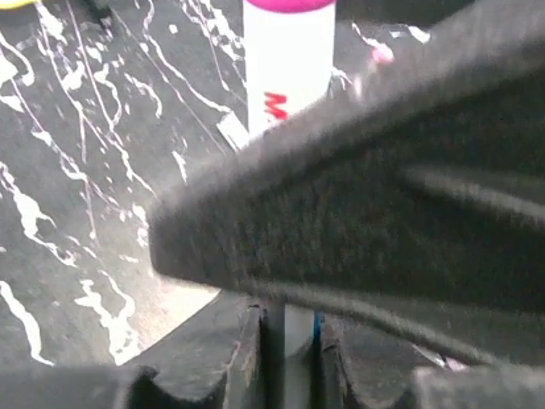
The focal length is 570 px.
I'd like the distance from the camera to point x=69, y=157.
around 38.2 centimeters
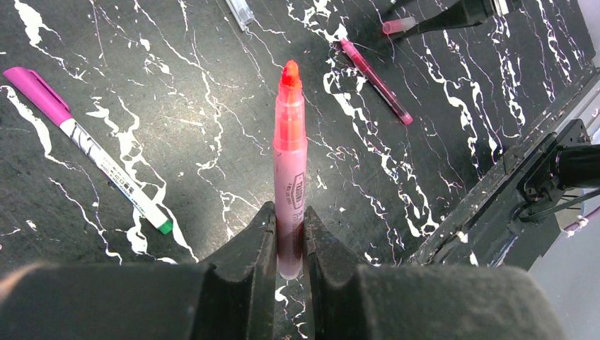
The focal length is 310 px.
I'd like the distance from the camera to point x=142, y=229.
around 22.4 centimeters
